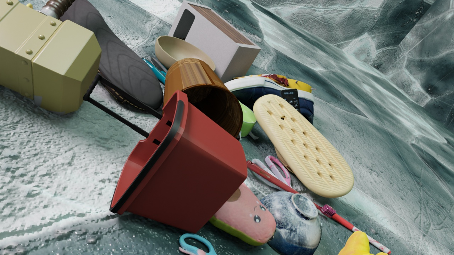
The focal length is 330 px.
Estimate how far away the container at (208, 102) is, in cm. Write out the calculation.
Edges: (165, 78), (242, 113)
True size across the view ≈ 15.3 cm
Size in the image = √((242 - 165)² + (113 - 78)²) = 85 px
Depth = focal length · true size / size in the image = 330 · 15.3 / 85 = 59.4 cm
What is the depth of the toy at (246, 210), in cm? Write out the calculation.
Edges: (226, 201), (269, 240)
True size across the view ≈ 8.3 cm
Size in the image = √((269 - 226)² + (240 - 201)²) = 58 px
Depth = focal length · true size / size in the image = 330 · 8.3 / 58 = 47.2 cm
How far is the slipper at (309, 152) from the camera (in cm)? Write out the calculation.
Edges: (255, 101), (346, 194)
True size across the view ≈ 27.2 cm
Size in the image = √((346 - 255)² + (194 - 101)²) = 130 px
Depth = focal length · true size / size in the image = 330 · 27.2 / 130 = 69.0 cm
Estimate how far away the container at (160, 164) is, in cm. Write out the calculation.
Edges: (97, 74), (196, 231)
True size across the view ≈ 22.7 cm
Size in the image = √((196 - 97)² + (231 - 74)²) = 186 px
Depth = focal length · true size / size in the image = 330 · 22.7 / 186 = 40.3 cm
